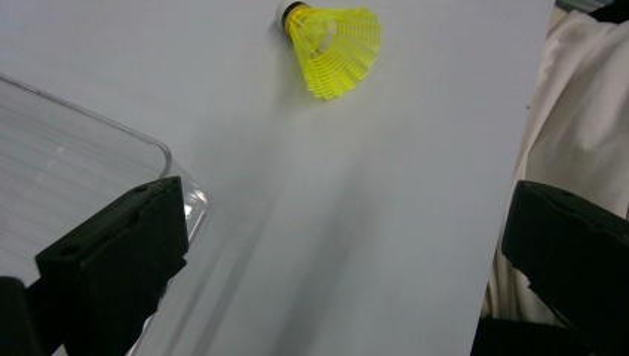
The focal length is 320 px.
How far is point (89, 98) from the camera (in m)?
0.236
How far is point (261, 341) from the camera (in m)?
0.193
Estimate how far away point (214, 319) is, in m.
0.195
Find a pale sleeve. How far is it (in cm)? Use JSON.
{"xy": [579, 134], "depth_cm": 23.5}
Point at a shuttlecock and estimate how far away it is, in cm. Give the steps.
Pixel: (334, 48)
Edge pixels: (296, 55), (377, 20)
Size in the image = √((377 - 296)² + (55 - 20)²) = 88 px
Actual size ≈ 6.1 cm
Distance from the camera = focal length · actual size / size in the image = 320 · 6.1 / 88 = 22.2 cm
